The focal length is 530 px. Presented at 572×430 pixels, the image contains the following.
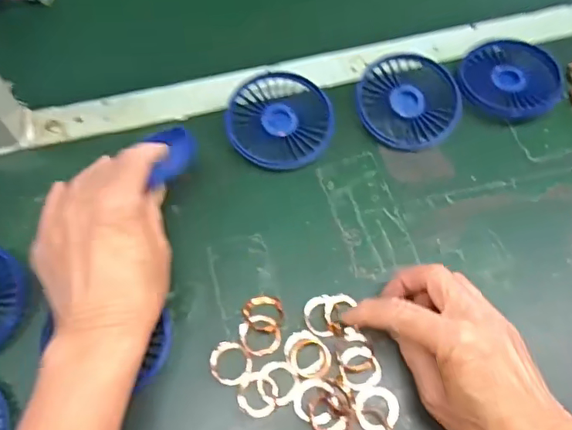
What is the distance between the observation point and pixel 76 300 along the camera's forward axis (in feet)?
1.006

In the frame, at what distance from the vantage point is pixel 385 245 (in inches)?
16.15

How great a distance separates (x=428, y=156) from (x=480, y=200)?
0.183 feet

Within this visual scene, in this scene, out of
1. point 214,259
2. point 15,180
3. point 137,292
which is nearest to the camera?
point 137,292

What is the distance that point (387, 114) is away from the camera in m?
0.450

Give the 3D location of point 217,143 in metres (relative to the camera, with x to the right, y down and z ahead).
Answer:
(-0.056, -0.059, 0.437)

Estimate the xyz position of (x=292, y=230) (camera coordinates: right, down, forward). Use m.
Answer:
(0.006, 0.012, 0.416)

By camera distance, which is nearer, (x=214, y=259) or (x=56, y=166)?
(x=214, y=259)

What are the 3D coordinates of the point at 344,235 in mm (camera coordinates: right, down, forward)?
(46, 16, 414)

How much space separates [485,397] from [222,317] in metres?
0.184

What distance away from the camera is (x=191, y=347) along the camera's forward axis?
1.233 feet

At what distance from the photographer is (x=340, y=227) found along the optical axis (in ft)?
1.367

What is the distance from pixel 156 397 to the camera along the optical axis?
1.188 ft

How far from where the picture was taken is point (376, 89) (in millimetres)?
456

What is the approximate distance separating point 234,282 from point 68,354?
5.22 inches

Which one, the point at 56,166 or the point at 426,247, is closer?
the point at 426,247

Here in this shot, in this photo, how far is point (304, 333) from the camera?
374mm

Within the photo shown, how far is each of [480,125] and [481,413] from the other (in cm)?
24.5

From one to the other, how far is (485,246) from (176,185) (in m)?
0.246

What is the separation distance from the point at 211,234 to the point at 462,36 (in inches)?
12.09

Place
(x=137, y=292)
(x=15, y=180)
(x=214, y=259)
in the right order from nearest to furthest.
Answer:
(x=137, y=292), (x=214, y=259), (x=15, y=180)

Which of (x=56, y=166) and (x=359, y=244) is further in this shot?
(x=56, y=166)

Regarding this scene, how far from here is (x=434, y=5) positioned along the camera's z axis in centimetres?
135.1
